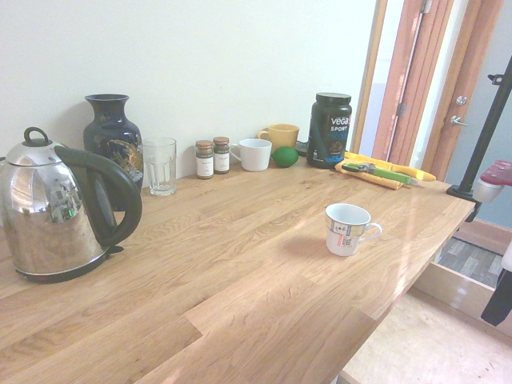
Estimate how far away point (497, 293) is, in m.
0.363
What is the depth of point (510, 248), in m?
0.306
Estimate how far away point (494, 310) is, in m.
0.375
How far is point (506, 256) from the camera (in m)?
0.310
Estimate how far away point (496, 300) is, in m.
0.368
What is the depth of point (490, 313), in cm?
37.9
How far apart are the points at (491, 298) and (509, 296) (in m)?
0.020
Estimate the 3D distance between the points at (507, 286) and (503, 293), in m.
0.011
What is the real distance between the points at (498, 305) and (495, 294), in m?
0.016
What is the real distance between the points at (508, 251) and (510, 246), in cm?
0.5
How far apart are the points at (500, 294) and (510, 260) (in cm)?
8.2
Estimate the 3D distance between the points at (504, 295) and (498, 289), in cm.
0.9
